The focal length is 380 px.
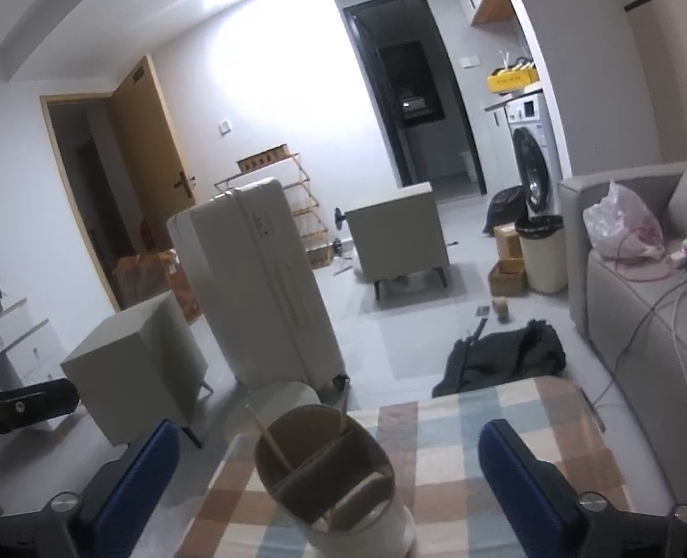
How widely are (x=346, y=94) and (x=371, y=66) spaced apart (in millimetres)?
558

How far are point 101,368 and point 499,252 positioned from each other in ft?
6.09

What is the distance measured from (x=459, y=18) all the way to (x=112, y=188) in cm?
359.4

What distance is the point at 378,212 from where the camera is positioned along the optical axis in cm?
171.3

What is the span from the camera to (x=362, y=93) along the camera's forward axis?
8.470 feet

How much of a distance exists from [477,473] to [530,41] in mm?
1642

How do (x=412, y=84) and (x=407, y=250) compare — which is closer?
(x=407, y=250)

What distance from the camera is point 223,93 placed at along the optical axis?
267.2cm

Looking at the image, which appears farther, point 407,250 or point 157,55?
point 157,55

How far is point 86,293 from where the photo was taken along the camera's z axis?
7.134 feet

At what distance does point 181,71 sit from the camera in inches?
103.46

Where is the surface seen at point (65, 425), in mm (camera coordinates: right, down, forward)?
(-1476, 737, 1477)

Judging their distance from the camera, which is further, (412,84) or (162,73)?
(412,84)

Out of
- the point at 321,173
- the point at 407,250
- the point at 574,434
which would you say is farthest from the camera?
the point at 321,173

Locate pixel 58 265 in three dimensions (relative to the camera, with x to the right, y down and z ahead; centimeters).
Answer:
(-187.0, -13.7, 196.4)

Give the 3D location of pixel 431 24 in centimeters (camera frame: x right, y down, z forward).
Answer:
(80.7, -232.8, 278.0)

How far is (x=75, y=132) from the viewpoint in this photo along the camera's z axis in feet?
9.98

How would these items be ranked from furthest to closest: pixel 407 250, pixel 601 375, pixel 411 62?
1. pixel 411 62
2. pixel 407 250
3. pixel 601 375

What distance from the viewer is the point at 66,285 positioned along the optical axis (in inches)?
79.06

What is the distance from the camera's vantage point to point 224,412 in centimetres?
131.6

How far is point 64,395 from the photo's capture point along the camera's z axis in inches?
5.63

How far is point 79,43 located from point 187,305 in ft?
7.16

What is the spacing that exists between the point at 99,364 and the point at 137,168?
239.7 cm
